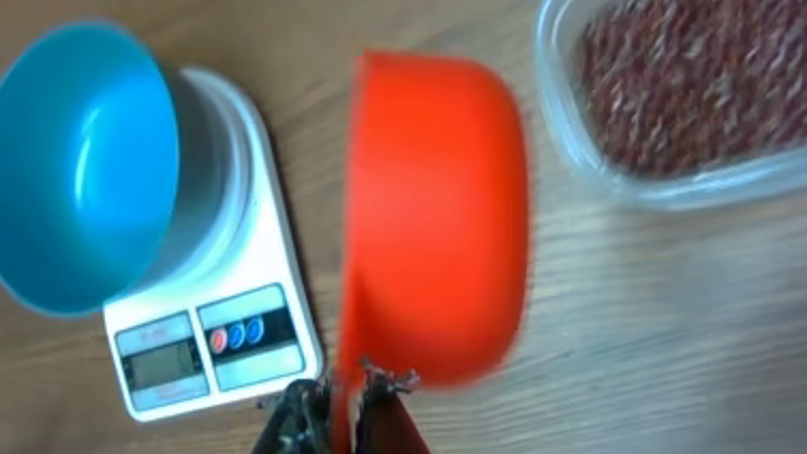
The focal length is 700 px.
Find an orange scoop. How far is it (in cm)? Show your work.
Position in the image: (437, 202)
Endpoints: (345, 267), (525, 278)
Size in pixels = √((525 − 345)² + (278 − 267)²) = 180 px
Real size ≈ 2.6 cm
Distance from the camera = focal length × real size ÷ size in pixels = 700 × 2.6 ÷ 180 = 10.1 cm
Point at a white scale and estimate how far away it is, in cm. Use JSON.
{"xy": [215, 345], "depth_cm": 43.3}
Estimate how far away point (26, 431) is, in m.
0.526
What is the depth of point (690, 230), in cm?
33.7
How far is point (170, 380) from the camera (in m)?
0.447
